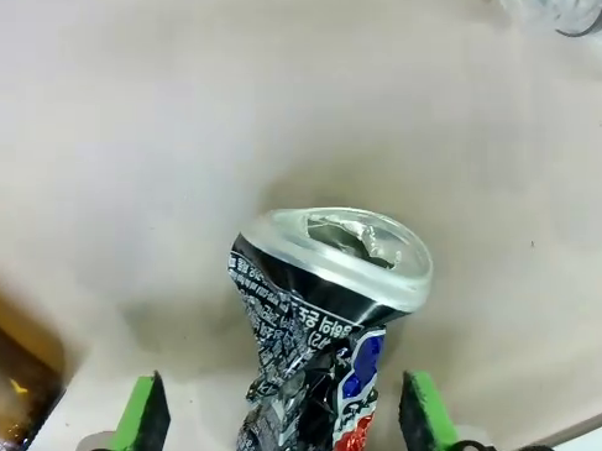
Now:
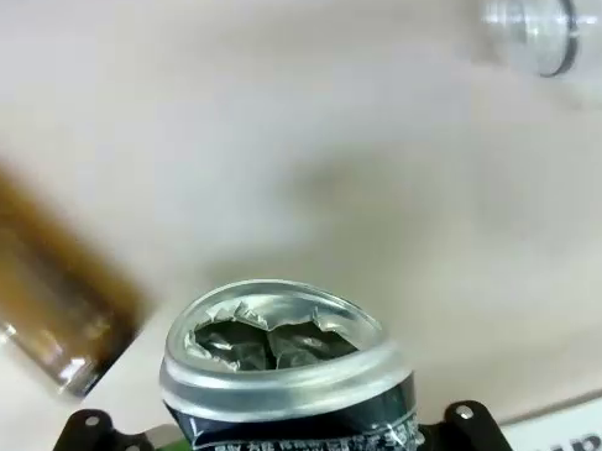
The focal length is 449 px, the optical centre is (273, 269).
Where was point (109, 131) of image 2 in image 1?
[5, 152]
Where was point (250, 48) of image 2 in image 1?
[166, 28]
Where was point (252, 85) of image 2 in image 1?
[172, 77]
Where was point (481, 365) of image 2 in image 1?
[484, 400]
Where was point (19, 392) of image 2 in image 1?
out of view
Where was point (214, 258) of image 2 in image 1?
[146, 301]
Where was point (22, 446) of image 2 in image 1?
out of view
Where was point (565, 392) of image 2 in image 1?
[579, 416]
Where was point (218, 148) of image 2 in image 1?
[135, 163]
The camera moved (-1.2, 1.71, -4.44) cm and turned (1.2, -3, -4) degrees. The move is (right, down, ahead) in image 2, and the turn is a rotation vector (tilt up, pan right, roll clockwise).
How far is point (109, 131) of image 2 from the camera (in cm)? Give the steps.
In image 1: (5, 152)
Lens distortion: too large to triangulate
Depth by eye ≈ 19.0 cm
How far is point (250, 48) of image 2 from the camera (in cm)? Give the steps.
In image 1: (166, 28)
Lens distortion: too large to triangulate
Depth by eye ≈ 17.0 cm
